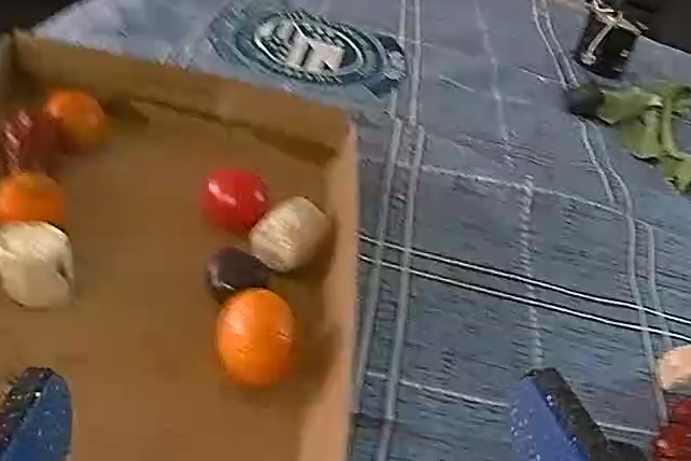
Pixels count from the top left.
Q1. If a level laser beam moves downward across the image from its top, which of the red fruit at (238, 196) or the orange at (255, 323) does it cross first?
A1. the red fruit

Q2. When the red fruit at (238, 196) is dragged toward the photo's centre, which side of it leads, left or right?
A2. right

